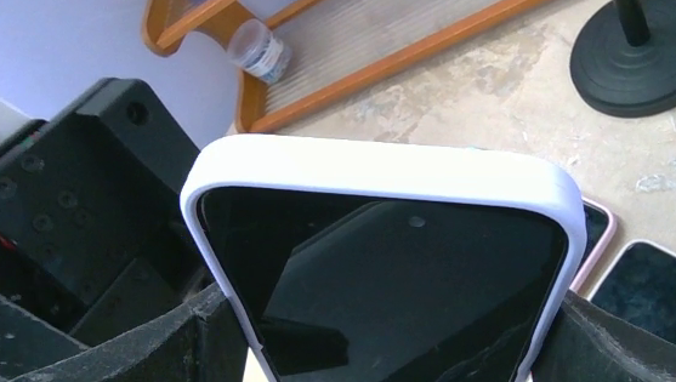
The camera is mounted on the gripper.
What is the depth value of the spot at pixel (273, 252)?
about 10.6 cm
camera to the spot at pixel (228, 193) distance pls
about 9.5 cm
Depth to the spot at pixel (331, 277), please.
about 10.9 cm
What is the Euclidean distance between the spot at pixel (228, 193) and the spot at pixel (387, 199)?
about 2.8 cm
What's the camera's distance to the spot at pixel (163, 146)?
about 18.2 cm
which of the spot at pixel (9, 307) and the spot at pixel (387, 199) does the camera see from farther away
the spot at pixel (9, 307)
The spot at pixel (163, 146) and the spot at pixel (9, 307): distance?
about 6.6 cm
